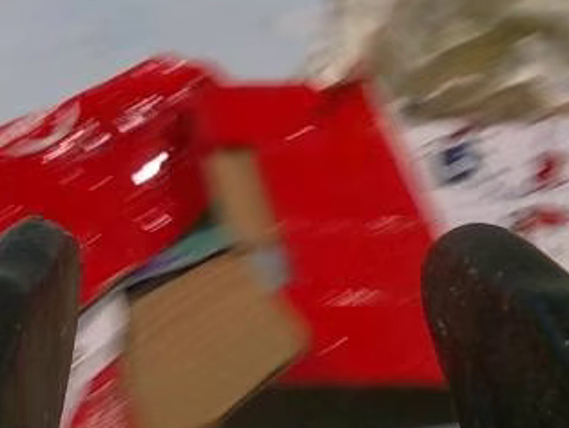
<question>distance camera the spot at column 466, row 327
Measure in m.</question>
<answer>That's 0.094 m.</answer>
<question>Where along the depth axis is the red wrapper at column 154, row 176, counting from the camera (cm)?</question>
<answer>About 21.7 cm from the camera.</answer>
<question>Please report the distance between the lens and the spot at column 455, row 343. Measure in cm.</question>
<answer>Estimated at 9.9 cm.</answer>
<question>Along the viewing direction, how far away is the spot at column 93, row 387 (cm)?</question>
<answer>Somewhere near 15.7 cm.</answer>
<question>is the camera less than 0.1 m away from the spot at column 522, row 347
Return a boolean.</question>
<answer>True</answer>
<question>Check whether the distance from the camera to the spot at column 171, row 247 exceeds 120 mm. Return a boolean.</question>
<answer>True</answer>
